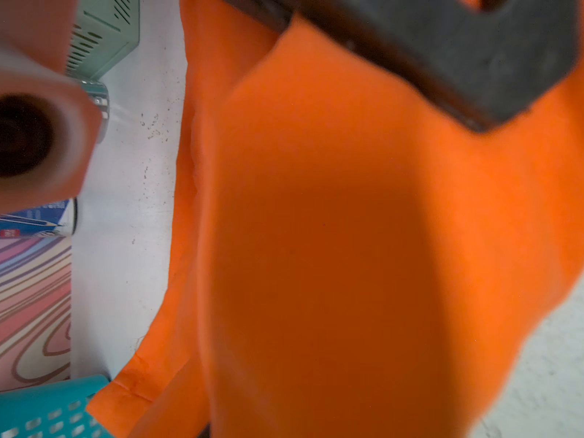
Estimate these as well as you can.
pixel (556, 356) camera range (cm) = 7.4
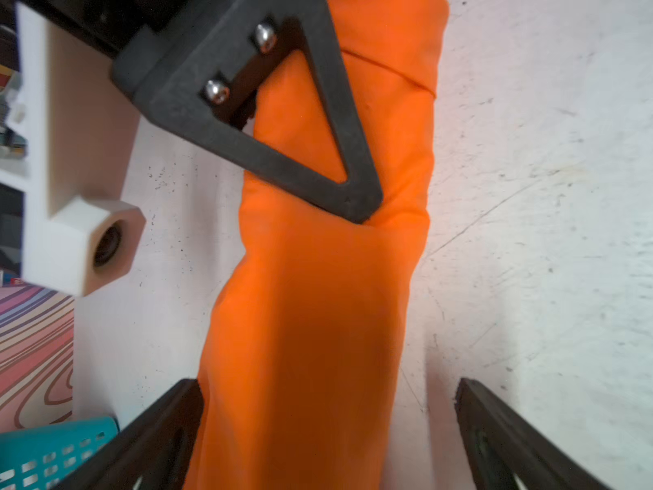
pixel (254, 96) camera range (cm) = 9.5
